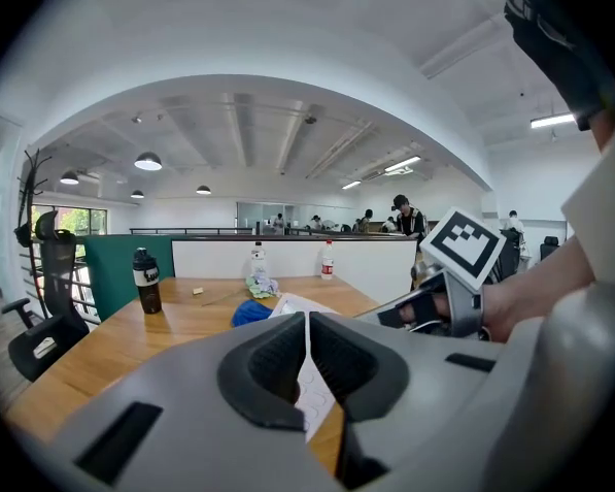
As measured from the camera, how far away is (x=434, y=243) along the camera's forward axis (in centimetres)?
11.8

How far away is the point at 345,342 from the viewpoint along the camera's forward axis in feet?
0.229

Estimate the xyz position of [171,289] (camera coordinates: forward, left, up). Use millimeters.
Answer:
(558, 614, -205)

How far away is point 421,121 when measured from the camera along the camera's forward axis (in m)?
1.175

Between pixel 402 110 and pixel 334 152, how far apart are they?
9.983ft

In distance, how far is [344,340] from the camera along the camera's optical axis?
0.233 ft

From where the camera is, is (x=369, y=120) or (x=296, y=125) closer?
(x=369, y=120)

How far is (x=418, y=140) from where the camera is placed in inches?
52.87

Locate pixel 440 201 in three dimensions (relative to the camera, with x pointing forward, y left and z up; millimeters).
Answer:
(3347, -3568, 1143)

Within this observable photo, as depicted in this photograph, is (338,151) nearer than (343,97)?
No

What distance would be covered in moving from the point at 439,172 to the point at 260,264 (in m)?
5.080

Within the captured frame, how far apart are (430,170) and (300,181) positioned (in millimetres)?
4162

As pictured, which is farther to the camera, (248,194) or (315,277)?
(248,194)

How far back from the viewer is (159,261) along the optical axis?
0.660m

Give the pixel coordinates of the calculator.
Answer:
(284, 308)

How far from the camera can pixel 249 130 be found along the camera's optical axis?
10.197 ft

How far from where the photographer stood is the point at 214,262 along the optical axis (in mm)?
755

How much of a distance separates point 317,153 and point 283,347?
4919mm
